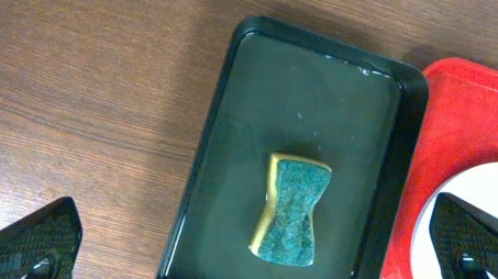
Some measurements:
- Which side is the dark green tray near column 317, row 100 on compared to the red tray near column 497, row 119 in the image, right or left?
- Left.
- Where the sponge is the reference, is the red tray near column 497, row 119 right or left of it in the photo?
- Right.
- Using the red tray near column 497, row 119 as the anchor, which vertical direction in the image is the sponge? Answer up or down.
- Down.
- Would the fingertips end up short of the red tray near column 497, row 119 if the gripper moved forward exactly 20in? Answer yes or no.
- No.
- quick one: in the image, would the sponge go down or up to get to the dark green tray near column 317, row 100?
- Up.
